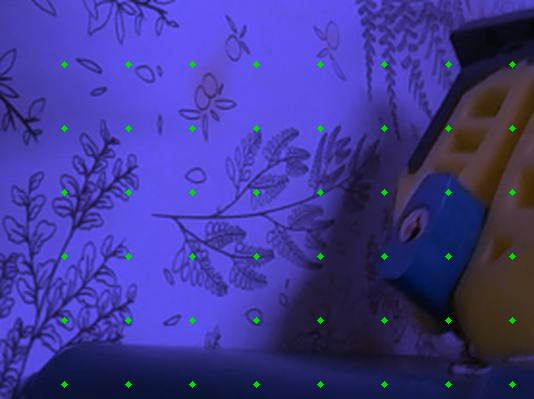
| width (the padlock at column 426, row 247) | 16mm. |
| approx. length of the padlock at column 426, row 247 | 25mm. |
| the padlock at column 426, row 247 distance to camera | 140mm. |
